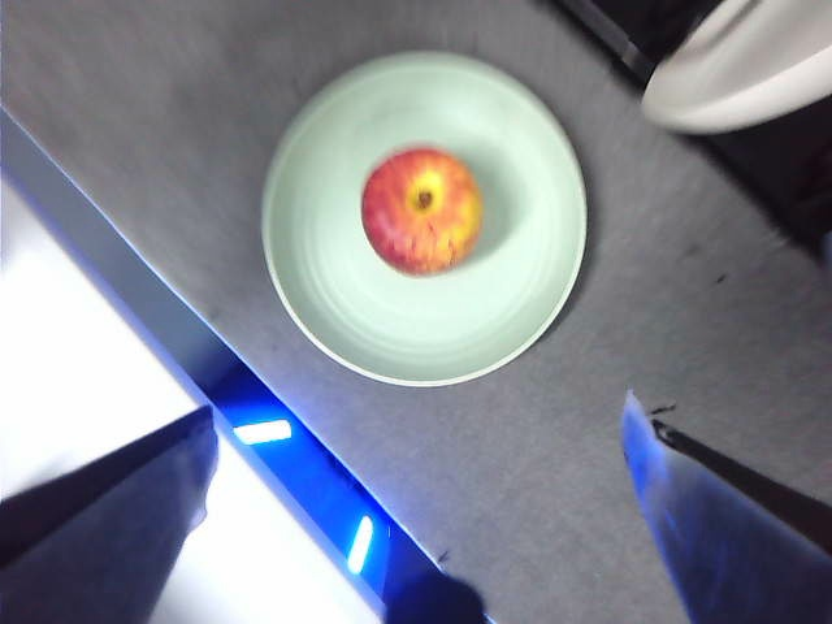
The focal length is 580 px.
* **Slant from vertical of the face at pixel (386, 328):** 84 deg
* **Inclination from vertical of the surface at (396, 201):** 85 deg
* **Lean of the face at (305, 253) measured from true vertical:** 64 deg
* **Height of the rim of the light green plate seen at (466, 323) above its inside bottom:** 2.0 centimeters
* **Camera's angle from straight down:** 5 deg
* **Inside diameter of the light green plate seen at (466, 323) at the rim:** 19.3 centimeters
